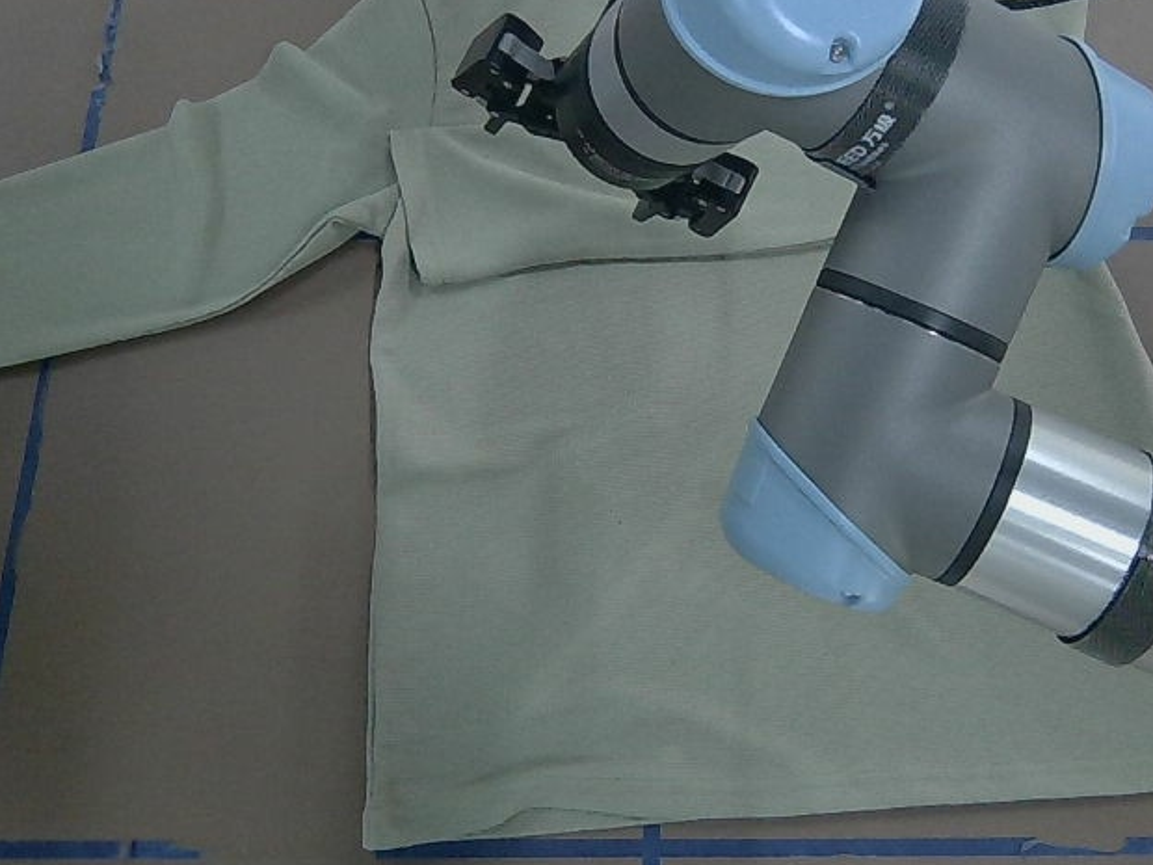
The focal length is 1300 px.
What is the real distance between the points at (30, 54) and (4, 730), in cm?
47.9
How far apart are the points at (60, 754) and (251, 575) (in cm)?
14.7
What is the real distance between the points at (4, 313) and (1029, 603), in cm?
71.4
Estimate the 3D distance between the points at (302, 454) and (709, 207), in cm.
35.5
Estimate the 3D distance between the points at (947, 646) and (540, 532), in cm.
26.2
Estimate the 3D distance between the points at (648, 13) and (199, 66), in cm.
59.8
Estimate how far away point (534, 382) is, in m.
0.856
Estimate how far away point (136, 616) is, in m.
0.799
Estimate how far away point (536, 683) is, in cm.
78.5
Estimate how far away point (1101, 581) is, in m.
0.458
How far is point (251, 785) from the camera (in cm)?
76.5
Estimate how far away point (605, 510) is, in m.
0.828
